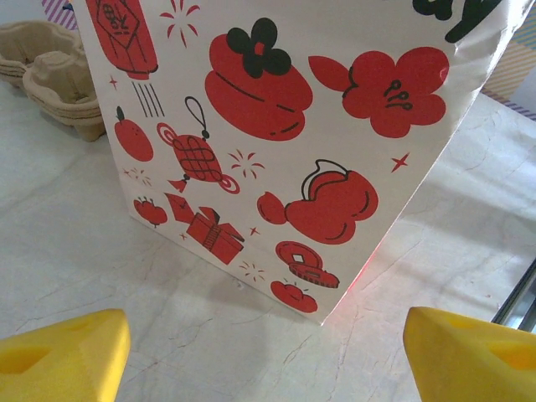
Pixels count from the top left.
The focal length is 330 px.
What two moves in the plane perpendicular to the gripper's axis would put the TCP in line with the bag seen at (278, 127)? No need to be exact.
right: 1cm, then up: 3cm
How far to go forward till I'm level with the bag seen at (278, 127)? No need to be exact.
10cm
